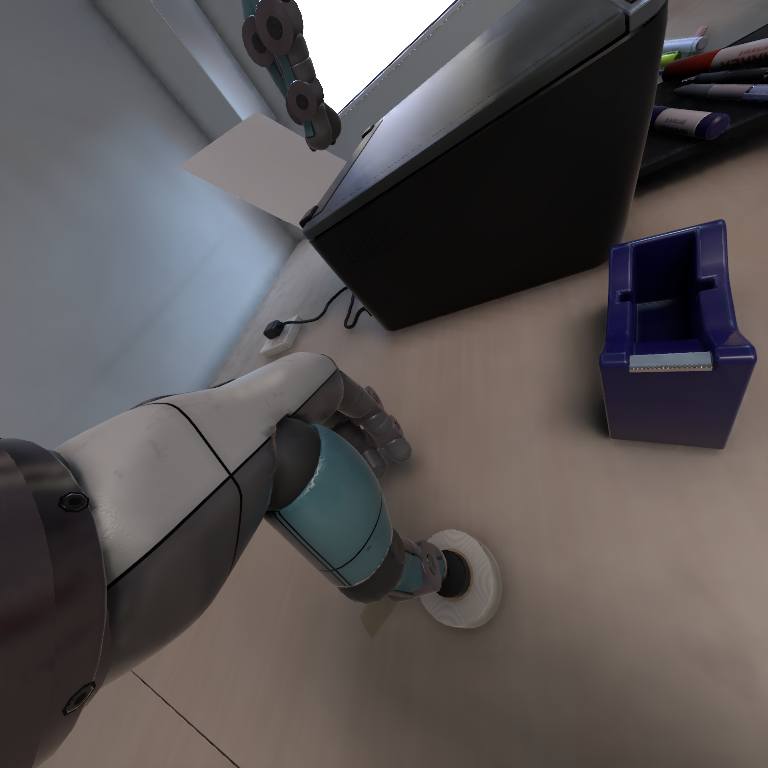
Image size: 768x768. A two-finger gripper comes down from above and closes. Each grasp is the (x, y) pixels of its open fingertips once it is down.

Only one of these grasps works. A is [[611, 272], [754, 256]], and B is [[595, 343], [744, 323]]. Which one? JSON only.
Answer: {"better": "B", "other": "off_balance"}

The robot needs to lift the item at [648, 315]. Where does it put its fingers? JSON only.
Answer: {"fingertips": [[587, 339], [760, 325]]}

